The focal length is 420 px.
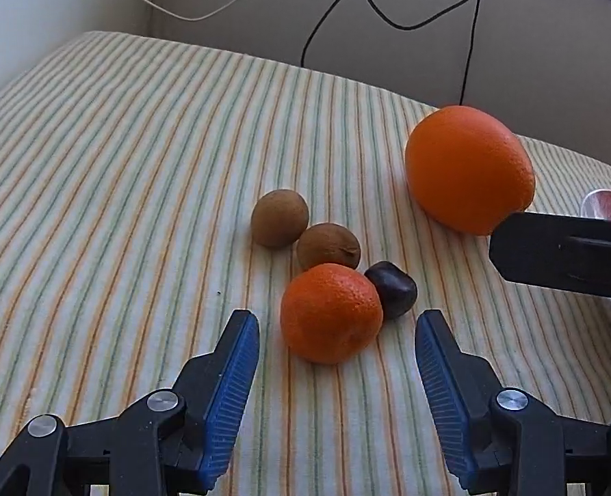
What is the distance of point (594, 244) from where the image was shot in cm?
8.2

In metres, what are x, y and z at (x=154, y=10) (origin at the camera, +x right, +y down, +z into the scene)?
(-0.195, -0.291, 0.442)

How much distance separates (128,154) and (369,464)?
18.2cm

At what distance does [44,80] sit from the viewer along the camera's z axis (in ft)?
0.761

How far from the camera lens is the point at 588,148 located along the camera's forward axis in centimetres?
53.3

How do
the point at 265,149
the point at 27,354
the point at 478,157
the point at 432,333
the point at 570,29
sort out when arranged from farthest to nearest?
the point at 570,29 > the point at 265,149 > the point at 478,157 > the point at 27,354 > the point at 432,333

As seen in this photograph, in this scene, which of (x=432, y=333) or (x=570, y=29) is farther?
(x=570, y=29)

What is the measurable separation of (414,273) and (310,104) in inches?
5.67

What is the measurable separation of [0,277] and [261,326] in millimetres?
111

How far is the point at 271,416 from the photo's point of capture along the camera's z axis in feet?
0.443

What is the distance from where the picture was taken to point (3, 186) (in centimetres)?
16.9

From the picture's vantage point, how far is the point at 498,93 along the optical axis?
49.1 centimetres

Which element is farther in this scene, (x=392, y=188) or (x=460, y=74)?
(x=460, y=74)

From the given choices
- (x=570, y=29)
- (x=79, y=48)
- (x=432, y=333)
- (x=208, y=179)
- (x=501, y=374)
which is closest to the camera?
(x=432, y=333)

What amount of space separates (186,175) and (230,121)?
56mm

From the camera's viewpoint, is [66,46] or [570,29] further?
[570,29]

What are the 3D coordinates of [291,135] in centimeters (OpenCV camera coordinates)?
(-0.9, -6.7, 24.6)

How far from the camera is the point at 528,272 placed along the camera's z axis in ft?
0.317

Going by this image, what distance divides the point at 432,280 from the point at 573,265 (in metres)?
0.108

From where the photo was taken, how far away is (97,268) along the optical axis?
157 millimetres

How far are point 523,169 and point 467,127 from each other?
0.036m

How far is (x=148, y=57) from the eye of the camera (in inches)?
10.78

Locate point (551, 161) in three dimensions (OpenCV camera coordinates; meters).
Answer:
(0.214, -0.073, 0.317)
